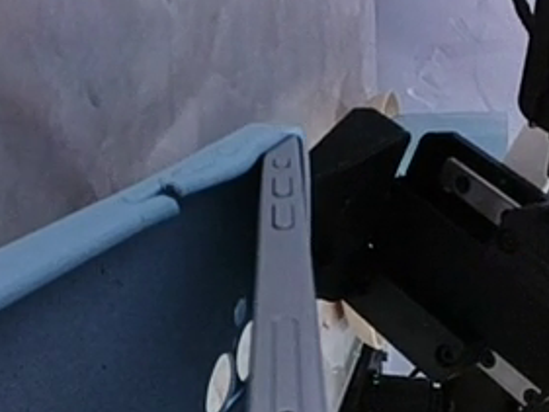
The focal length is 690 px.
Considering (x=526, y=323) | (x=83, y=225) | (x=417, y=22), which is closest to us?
(x=83, y=225)

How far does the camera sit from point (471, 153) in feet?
0.719

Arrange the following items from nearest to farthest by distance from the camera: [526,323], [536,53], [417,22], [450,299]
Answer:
[536,53] < [526,323] < [450,299] < [417,22]

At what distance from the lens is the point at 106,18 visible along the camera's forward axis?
17.3 cm

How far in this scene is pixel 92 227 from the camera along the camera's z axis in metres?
0.098

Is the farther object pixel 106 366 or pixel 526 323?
pixel 526 323

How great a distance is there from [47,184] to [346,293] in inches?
4.68

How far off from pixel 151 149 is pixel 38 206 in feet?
0.191

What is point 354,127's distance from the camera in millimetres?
218

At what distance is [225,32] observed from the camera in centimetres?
25.5

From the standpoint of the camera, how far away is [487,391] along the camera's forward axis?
0.663ft

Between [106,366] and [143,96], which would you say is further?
[143,96]

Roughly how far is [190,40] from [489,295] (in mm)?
127

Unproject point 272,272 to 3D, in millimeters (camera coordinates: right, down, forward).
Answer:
(0, 9, 97)

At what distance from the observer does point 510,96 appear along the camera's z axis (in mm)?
680

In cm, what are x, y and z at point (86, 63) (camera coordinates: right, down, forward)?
(-4.7, -3.5, 16.5)

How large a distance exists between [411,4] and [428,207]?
0.514 metres

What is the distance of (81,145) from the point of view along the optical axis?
0.166 metres

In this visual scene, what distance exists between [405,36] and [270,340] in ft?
2.137

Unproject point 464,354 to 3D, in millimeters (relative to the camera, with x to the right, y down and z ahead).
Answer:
(58, 46, 206)

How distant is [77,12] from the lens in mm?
160

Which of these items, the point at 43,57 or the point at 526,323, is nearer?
the point at 43,57

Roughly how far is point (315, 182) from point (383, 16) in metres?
0.536
